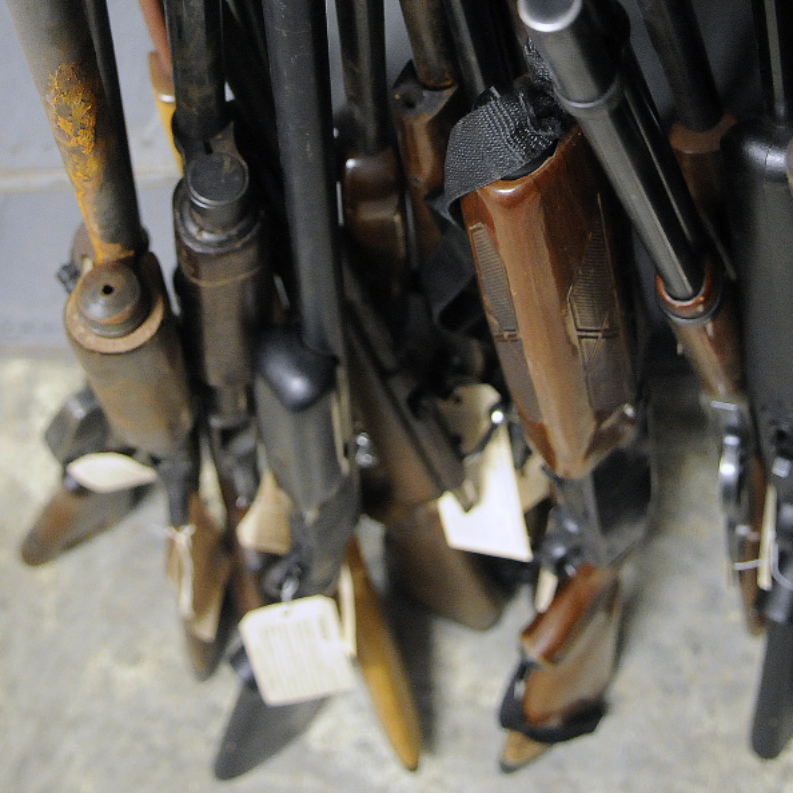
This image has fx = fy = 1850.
What would a ruler say the paper evidence tag @ (489, 485) is, lengthwise (cm)? Number only. 11.4
What width must the gripper clear to close on the paper evidence tag @ (489, 485) (cm)? Number only. 5.4
Tell me the distance between the paper evidence tag @ (489, 485) and the dark brown wood stock @ (556, 306). Use cm. Number only. 26.6
Tell me which of the dark brown wood stock @ (556, 306) and the paper evidence tag @ (489, 485) is more distant from the lens. paper evidence tag
